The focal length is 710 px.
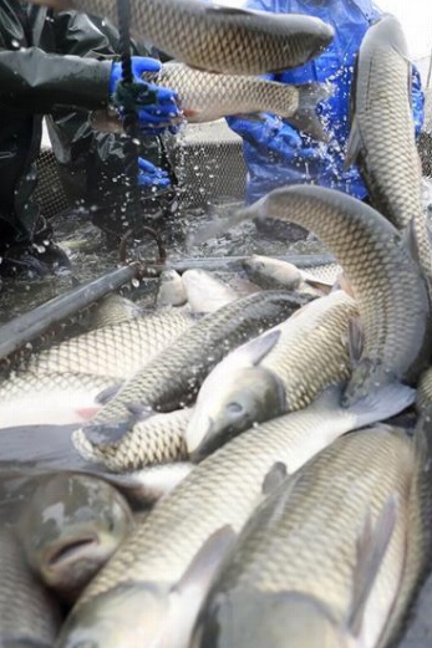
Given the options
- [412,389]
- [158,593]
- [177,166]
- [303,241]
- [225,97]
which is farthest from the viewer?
[177,166]

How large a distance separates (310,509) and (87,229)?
22.0ft

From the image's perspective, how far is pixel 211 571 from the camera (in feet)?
5.24

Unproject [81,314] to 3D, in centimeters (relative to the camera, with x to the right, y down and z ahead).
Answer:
(-69, -6, 367)

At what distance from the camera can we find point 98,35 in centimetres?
575

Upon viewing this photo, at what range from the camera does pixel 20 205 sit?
5.19 meters

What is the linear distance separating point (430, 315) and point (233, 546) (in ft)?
4.56

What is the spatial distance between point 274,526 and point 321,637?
29cm

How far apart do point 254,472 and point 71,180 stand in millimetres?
6341

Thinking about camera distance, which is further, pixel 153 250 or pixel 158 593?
pixel 153 250

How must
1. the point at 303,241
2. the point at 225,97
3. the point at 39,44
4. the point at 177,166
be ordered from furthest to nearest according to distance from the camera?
the point at 177,166, the point at 303,241, the point at 39,44, the point at 225,97

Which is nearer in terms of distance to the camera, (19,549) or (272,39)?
(19,549)

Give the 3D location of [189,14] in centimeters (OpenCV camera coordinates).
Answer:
(-13, -147, 324)

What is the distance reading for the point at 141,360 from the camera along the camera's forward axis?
3194 mm

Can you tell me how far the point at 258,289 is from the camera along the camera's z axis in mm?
3787

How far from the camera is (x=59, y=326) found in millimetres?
3404

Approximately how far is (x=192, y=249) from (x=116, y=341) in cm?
348

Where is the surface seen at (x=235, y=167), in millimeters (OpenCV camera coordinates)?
(262, -2064, 9132)

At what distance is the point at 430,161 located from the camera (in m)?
9.41

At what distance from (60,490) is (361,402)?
0.98 meters

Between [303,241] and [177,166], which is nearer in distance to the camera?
[303,241]

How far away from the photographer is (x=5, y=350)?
9.50 ft

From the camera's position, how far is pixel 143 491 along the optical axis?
209cm
